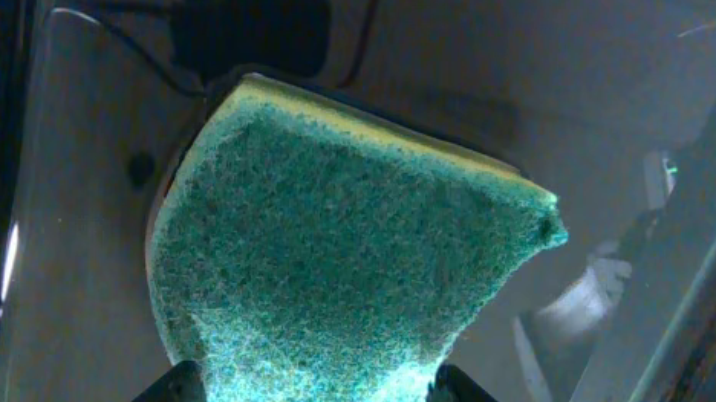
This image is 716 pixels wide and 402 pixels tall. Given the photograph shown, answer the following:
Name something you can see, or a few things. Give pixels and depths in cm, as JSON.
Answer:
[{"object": "sponge", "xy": [344, 275], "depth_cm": 8.8}]

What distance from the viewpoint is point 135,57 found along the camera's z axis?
3.69 inches

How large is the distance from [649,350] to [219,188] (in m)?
0.128

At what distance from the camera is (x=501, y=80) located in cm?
11.1

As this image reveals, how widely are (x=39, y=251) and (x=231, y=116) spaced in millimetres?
58

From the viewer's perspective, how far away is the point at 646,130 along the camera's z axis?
122 millimetres

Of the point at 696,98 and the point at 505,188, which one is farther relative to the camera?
the point at 696,98

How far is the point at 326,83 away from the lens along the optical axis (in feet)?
0.339

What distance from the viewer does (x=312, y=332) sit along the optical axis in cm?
9.1

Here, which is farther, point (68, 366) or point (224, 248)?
point (68, 366)

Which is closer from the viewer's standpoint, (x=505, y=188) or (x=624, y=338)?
(x=505, y=188)

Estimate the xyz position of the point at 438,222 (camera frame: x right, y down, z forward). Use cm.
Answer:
(1.4, 0.4, 8.8)

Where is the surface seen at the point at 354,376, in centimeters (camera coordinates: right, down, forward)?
(-0.1, 3.4, 9.5)

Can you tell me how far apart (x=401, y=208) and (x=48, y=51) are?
7.2cm

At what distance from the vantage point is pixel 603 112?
119mm

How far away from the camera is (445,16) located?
10.5cm

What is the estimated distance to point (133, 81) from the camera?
95mm
